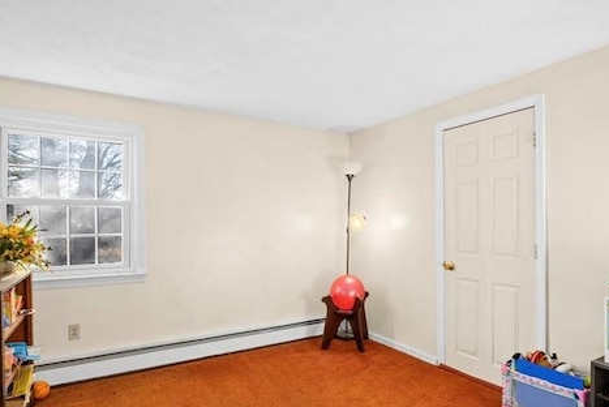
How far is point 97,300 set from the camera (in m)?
3.31

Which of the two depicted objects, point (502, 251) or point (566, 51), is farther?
point (502, 251)

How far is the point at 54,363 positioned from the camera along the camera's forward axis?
311cm

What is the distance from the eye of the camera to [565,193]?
2.44 m

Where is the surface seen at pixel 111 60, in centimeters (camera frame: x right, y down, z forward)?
(-127, -94, 270)

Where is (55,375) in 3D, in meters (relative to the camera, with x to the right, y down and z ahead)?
(-1.92, 1.33, 3.11)

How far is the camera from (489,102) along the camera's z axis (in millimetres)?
2965

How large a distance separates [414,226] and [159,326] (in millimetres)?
2508

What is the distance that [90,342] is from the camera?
10.7 feet

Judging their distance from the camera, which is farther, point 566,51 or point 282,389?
point 282,389

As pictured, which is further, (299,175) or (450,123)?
(299,175)

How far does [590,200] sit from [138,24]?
9.36ft

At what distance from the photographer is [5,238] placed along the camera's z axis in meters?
2.27

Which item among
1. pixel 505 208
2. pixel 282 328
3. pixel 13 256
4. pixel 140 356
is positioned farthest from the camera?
pixel 282 328

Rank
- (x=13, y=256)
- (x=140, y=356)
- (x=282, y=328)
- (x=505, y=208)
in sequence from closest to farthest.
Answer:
1. (x=13, y=256)
2. (x=505, y=208)
3. (x=140, y=356)
4. (x=282, y=328)

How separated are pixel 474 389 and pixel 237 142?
9.98 ft

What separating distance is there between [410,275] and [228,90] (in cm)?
235

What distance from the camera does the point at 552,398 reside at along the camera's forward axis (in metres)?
2.16

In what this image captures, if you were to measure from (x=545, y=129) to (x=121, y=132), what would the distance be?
334 cm

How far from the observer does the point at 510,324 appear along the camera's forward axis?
2751 mm

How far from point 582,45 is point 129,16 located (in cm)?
259

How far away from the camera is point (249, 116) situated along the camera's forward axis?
4001 millimetres

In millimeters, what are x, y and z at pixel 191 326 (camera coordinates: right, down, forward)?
(-1048, 1156, 3672)
